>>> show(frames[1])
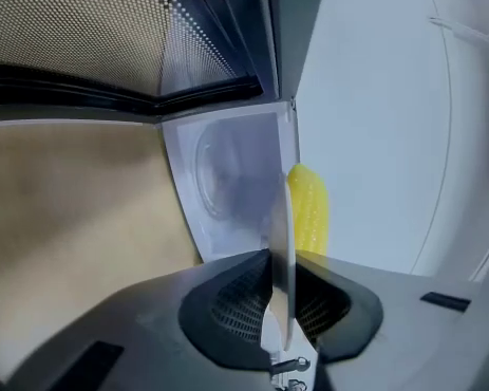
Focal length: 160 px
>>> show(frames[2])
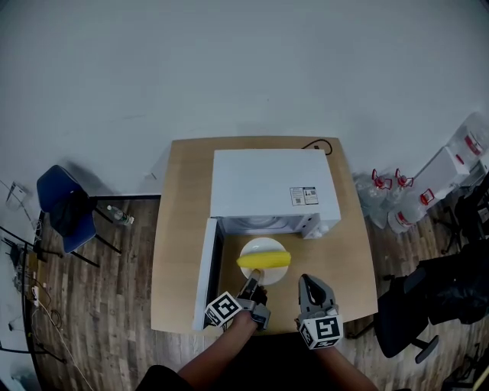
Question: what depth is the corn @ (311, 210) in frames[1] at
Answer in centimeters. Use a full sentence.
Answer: The corn @ (311, 210) in frames[1] has a depth from the camera of 11.3 centimeters.

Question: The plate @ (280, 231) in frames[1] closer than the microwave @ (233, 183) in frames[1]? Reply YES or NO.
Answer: YES

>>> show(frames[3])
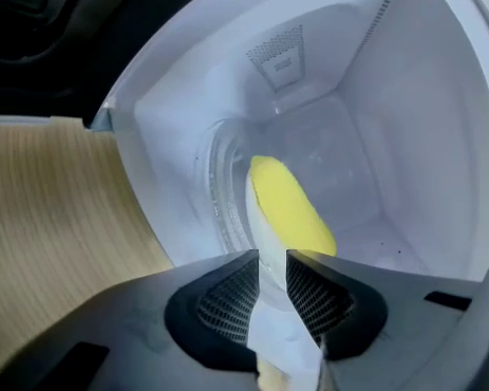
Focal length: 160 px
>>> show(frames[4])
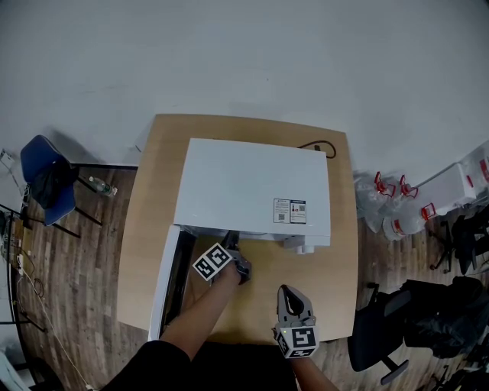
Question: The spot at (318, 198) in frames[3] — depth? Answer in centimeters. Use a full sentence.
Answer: Seen from the camera, the spot at (318, 198) in frames[3] lies at a depth of 27.9 centimeters.

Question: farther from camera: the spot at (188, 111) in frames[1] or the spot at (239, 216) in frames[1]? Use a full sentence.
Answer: From the camera's viewpoint, the farther of the spot at (188, 111) in frames[1] and the spot at (239, 216) in frames[1] is the spot at (239, 216) in frames[1].

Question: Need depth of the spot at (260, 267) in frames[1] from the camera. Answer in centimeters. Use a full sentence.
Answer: The camera depth at the spot at (260, 267) in frames[1] is 9.7 centimeters.

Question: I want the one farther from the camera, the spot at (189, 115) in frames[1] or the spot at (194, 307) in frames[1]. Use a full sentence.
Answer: Depth comparison of the spot at (189, 115) in frames[1] and the spot at (194, 307) in frames[1]: the farther is the spot at (189, 115) in frames[1].

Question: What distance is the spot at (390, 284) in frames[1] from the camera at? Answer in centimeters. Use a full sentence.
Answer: From the lens, the spot at (390, 284) in frames[1] is about 4.8 centimeters away.

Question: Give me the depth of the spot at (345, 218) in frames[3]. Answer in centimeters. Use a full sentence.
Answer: From the lens, the spot at (345, 218) in frames[3] is about 27.4 centimeters away.

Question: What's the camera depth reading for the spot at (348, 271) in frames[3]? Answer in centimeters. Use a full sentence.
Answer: The spot at (348, 271) in frames[3] lies at roughly 6.7 centimeters from the camera.

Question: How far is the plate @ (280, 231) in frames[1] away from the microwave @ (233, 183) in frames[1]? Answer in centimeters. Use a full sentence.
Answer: The segment joining the plate @ (280, 231) in frames[1] and the microwave @ (233, 183) in frames[1] has a length of 21.3 centimeters.

